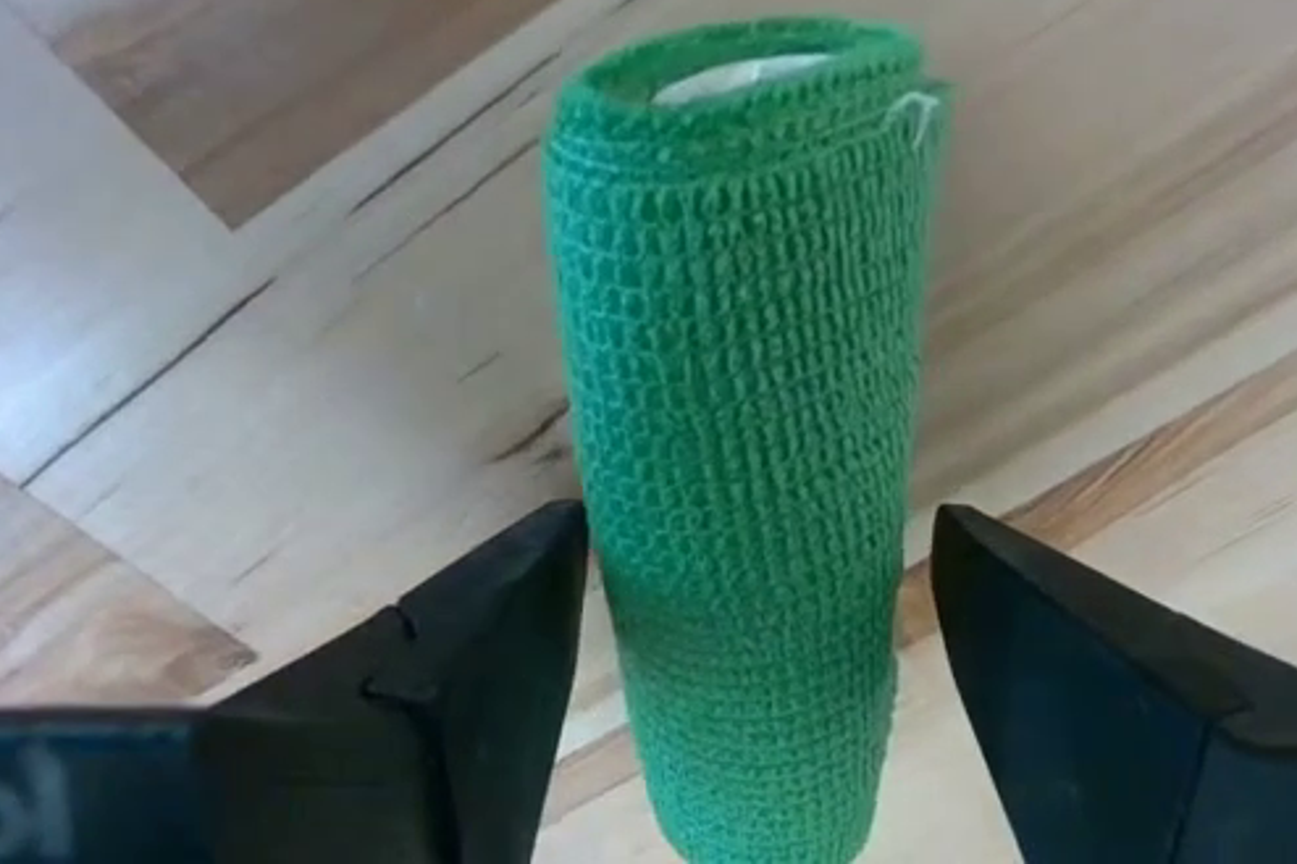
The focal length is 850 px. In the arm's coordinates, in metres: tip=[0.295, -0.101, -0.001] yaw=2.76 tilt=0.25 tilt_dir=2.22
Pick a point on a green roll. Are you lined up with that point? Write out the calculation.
Green roll: at (741, 550)
Spot straight below the gripper: (772, 546)
Offset right in the picture ≈ -0.009 m
Offset up in the picture ≈ 0.014 m
Picture right, in the arm's axes = (cos(yaw), sin(yaw)) = (cos(2.76), sin(2.76)) = (-0.928, 0.372)
Picture up, in the arm's axes = (-sin(yaw), cos(yaw)) = (-0.372, -0.928)
Move = offset right × picture right + offset up × picture up = -0.009 × (-0.928, 0.372) + 0.014 × (-0.372, -0.928) = (0.003, -0.016) m
Target = tip + move = (0.295, -0.101) + (0.003, -0.016) = (0.298, -0.117) m
Length of the move = √(0.003² + (-0.016)²) = 0.016 m
Lined up (within 0.02 m)? 0.016 < 0.02, so yes
